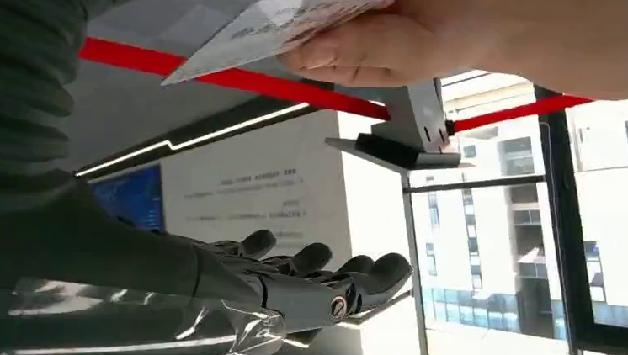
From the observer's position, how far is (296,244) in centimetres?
328.8

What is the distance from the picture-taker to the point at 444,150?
45.24 inches

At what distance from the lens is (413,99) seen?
1.085 metres

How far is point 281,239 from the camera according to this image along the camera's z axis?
3.399 metres

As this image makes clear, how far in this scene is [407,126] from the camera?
1.069 meters

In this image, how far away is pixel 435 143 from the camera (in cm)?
111.2

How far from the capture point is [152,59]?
0.647 metres

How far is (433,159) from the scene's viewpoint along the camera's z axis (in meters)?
1.066

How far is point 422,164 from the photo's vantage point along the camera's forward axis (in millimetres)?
1004
